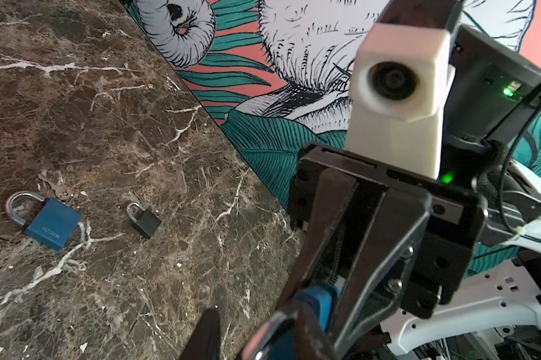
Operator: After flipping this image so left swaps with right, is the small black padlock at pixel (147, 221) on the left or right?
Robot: right
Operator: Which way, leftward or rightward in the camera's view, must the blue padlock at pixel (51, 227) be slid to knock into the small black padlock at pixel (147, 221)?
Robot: rightward
